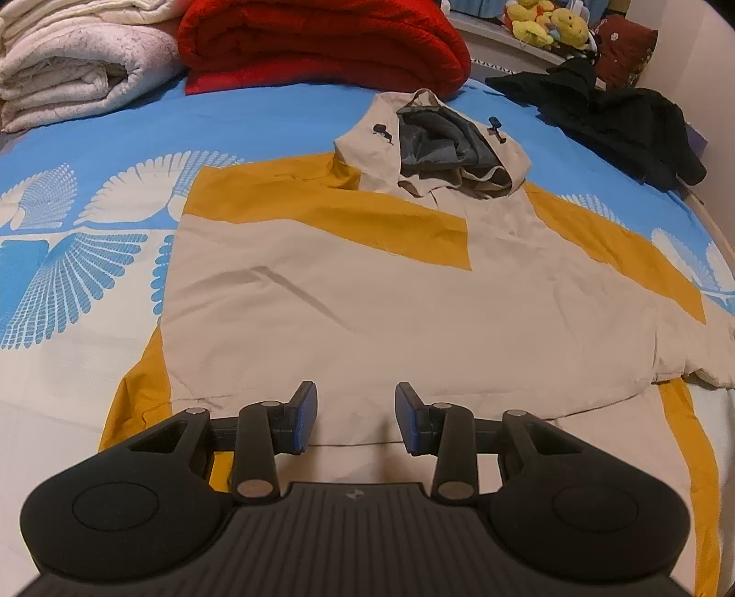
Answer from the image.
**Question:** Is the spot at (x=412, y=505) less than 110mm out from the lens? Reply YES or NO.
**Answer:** YES

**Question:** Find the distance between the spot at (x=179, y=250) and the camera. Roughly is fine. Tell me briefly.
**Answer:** 274mm or so.

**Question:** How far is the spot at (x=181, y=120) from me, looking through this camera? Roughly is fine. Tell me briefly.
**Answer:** It's about 455mm away.

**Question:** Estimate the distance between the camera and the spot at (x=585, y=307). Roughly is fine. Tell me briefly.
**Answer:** Maybe 324mm.

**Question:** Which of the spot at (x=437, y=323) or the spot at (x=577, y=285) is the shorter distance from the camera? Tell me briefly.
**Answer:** The spot at (x=437, y=323) is closer.

